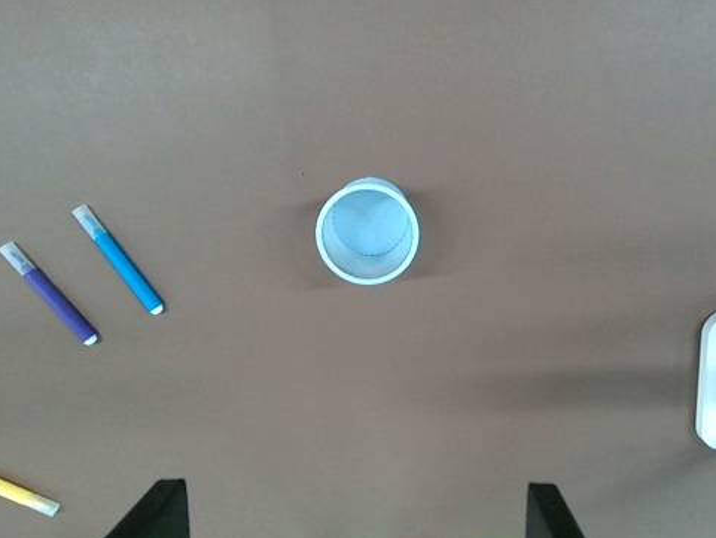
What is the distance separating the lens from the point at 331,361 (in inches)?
25.21

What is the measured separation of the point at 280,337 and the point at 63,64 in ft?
1.125

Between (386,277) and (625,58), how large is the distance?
31.9 centimetres

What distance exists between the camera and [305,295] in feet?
2.049

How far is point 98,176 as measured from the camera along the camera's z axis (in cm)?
60.8

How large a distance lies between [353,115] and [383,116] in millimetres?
29

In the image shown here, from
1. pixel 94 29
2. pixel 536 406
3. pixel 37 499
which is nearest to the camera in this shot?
pixel 94 29

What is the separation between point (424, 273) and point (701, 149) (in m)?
0.309

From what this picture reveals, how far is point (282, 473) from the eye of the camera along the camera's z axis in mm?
678

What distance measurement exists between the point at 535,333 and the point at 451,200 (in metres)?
0.174

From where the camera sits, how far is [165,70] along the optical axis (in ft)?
1.899

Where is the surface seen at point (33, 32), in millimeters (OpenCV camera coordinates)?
(-309, -226, 579)

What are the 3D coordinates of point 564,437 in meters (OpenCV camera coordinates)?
(0.240, 0.196, 0.646)

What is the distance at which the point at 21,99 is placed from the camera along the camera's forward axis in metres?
0.595

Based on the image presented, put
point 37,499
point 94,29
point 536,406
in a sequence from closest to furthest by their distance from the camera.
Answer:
point 94,29 < point 536,406 < point 37,499

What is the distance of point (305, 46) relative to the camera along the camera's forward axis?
56.4 centimetres

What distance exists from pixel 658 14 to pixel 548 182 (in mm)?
187

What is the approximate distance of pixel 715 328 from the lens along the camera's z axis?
1.937 feet

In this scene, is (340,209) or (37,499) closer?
(340,209)

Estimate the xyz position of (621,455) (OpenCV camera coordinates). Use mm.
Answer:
(310, 219, 648)

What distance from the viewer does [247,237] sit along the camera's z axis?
2.011 ft

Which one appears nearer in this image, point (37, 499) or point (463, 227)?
point (463, 227)
